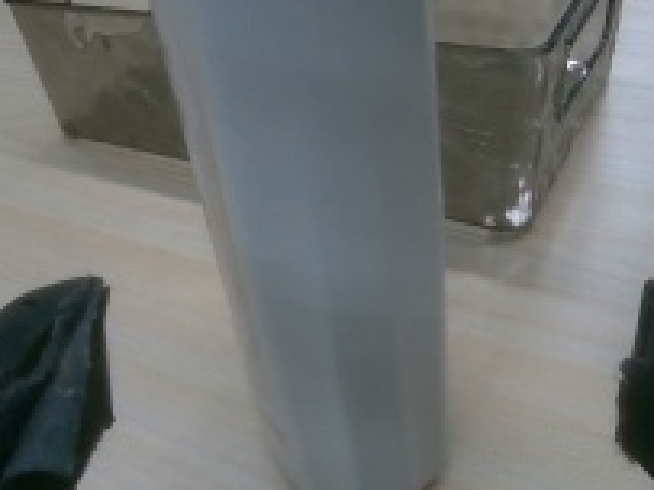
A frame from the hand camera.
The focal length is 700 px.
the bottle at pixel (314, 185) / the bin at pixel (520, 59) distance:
0.128 m
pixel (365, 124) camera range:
0.122 m
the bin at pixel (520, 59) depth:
0.227 m
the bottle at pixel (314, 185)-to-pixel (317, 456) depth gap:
0.051 m
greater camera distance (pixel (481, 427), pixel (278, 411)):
pixel (481, 427)
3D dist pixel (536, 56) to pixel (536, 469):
0.127 m
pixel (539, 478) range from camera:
0.198 m
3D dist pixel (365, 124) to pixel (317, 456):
0.095 m
